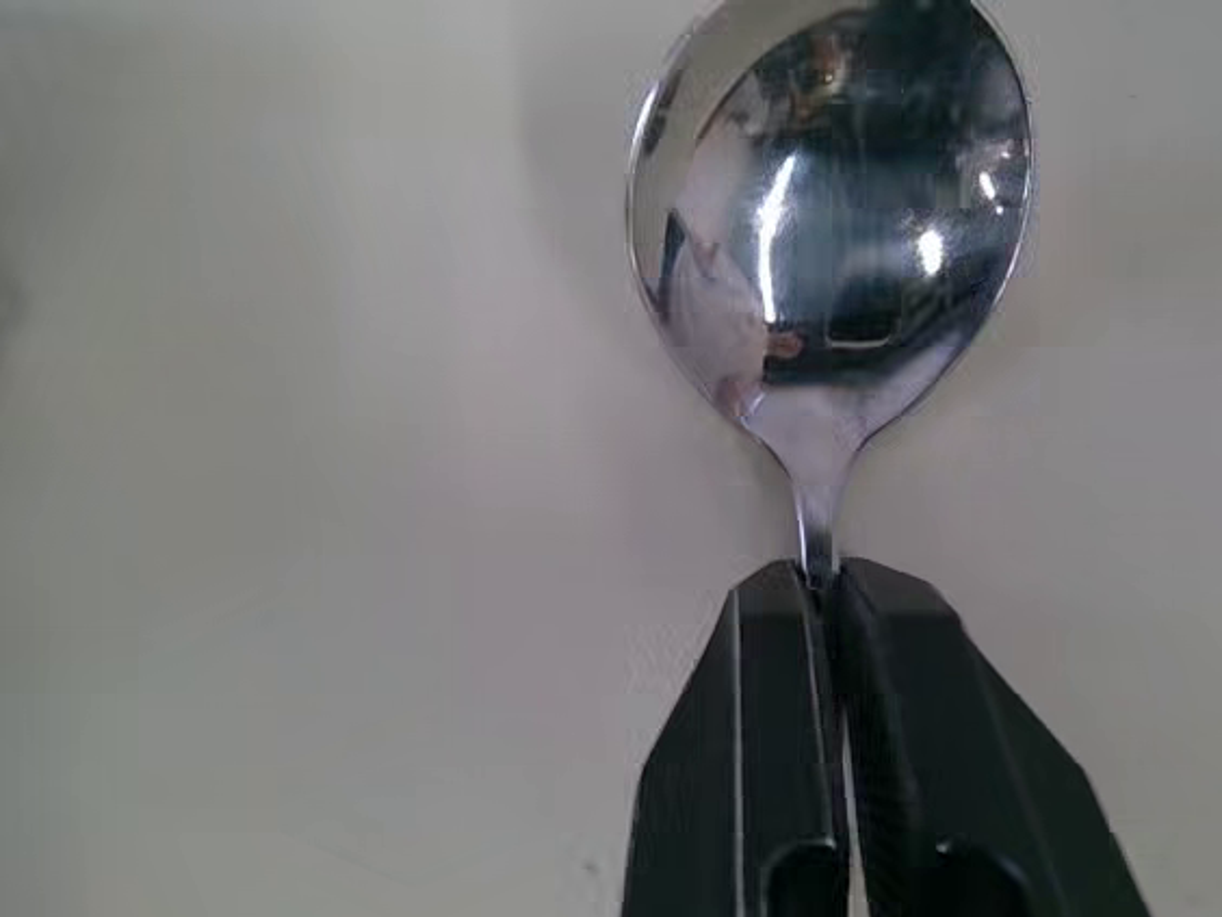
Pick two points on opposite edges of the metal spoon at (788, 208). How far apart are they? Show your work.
Physical span ≈ 4.6 cm
Endpoints: (644, 104), (971, 340)
Span in the image = √((971 - 644)² + (340 - 104)²) = 403 px
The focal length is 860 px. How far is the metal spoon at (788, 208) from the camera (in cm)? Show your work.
Distance from the camera = focal length · physical span / span in the image = 860 · 4.6 / 403 = 9.8 cm
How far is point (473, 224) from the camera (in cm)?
11.5
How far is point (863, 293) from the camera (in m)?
0.10
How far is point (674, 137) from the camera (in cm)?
9.7
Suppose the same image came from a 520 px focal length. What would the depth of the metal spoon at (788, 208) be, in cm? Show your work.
Distance from the camera = focal length · physical span / span in the image = 520 · 4.6 / 403 = 5.9 cm
